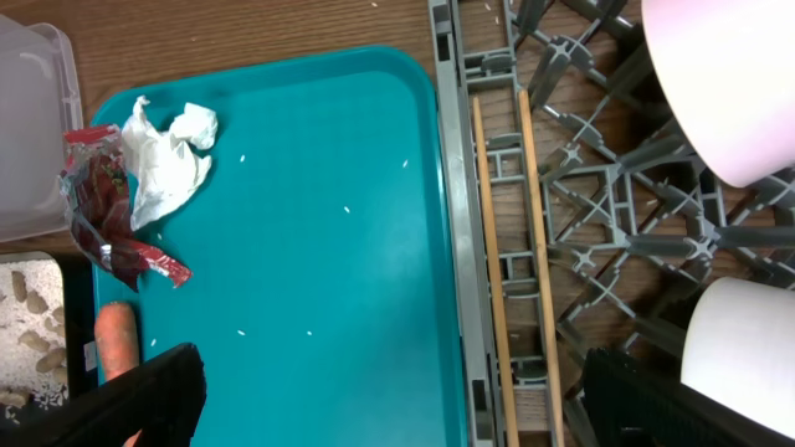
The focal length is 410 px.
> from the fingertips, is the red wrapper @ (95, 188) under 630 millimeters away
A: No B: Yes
B
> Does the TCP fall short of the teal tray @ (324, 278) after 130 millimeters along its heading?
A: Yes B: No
A
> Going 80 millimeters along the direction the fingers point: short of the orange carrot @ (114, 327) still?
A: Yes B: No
A
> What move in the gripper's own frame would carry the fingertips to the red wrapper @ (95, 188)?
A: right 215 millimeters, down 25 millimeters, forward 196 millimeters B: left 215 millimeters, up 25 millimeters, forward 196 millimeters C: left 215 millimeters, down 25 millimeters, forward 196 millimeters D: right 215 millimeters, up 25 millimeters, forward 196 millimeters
C
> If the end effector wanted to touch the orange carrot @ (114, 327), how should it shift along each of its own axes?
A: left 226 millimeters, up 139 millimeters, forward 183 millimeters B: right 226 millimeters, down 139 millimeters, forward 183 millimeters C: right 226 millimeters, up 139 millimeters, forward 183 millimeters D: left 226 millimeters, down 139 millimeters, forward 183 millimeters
D
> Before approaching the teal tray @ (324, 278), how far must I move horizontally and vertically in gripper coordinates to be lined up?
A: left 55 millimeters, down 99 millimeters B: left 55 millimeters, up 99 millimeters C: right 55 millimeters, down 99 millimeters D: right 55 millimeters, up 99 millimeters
A
